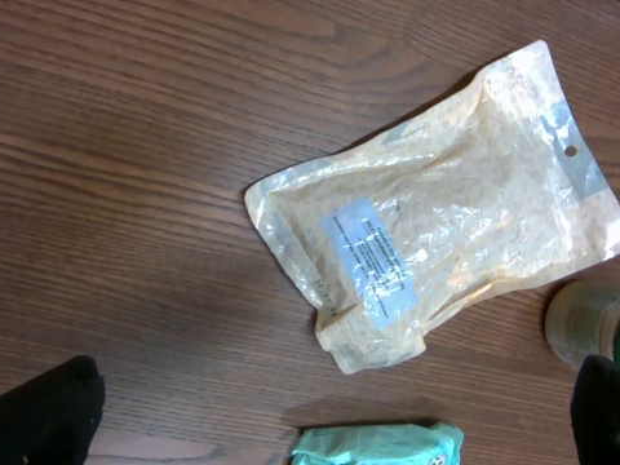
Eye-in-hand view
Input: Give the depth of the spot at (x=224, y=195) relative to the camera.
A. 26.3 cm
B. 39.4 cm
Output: A
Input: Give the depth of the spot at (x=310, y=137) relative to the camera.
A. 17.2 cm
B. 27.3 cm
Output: B
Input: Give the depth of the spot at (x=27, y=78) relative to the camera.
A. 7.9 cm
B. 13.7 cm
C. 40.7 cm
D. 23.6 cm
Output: D
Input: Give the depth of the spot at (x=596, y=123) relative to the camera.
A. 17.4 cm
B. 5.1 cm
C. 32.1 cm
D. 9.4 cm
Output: C
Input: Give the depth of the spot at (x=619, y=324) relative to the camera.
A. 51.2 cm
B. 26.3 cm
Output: B
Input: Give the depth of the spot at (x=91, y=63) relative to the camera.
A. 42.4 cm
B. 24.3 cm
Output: B
